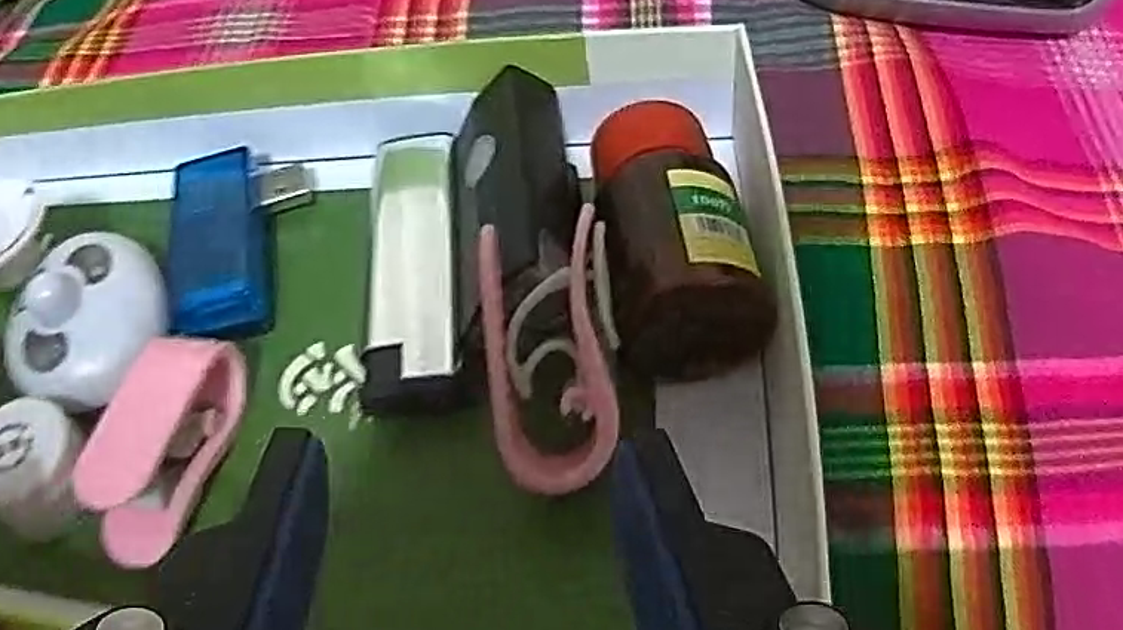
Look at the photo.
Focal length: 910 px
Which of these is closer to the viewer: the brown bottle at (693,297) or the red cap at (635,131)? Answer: the brown bottle
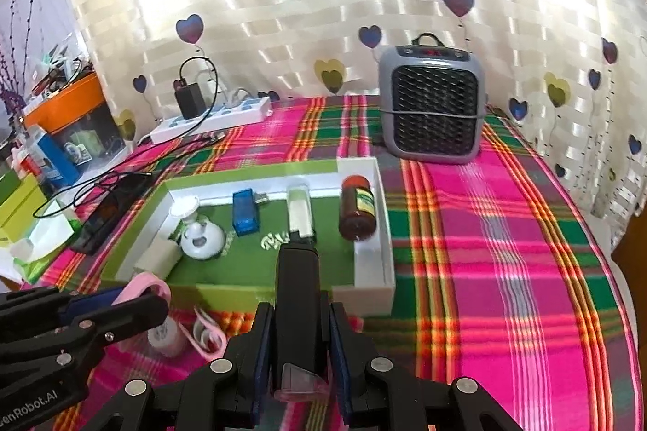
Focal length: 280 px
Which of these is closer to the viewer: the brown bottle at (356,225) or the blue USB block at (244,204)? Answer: the brown bottle
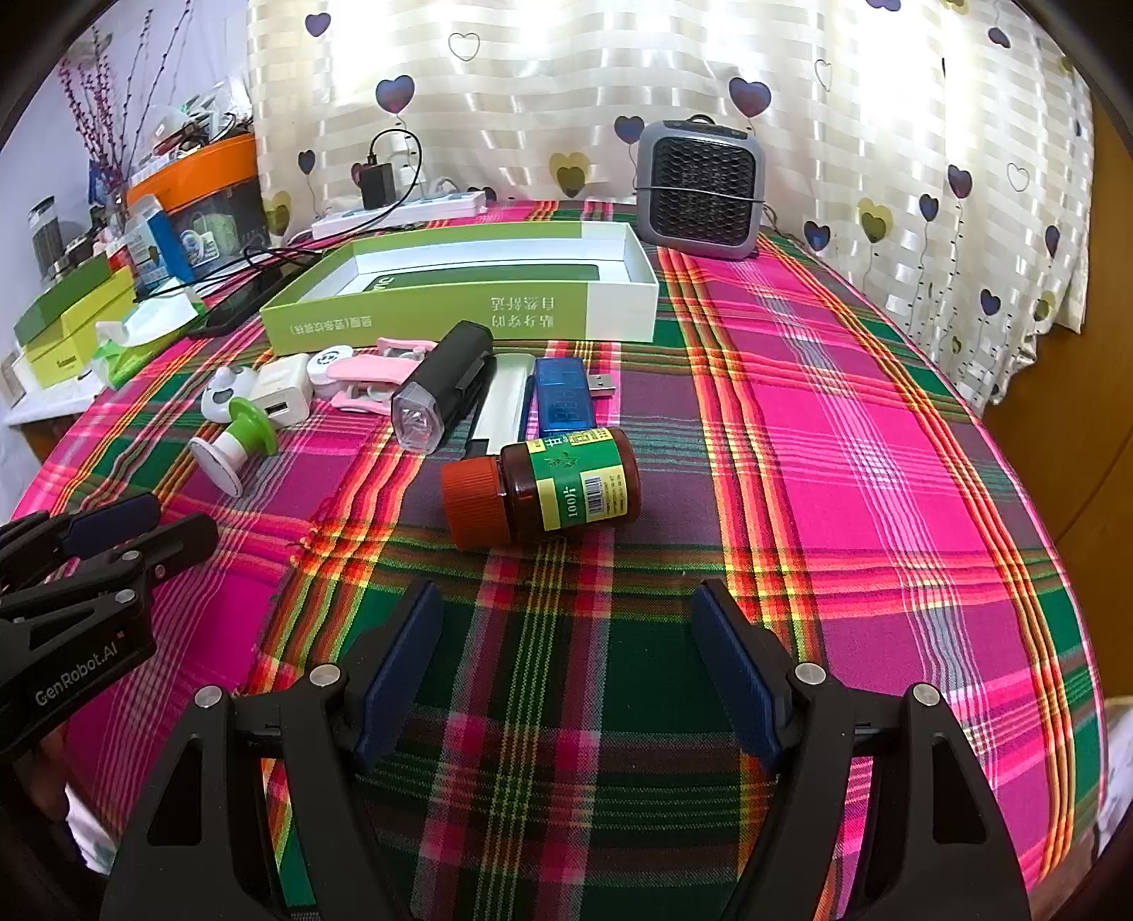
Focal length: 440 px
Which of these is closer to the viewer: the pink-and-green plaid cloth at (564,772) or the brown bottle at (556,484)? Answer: the pink-and-green plaid cloth
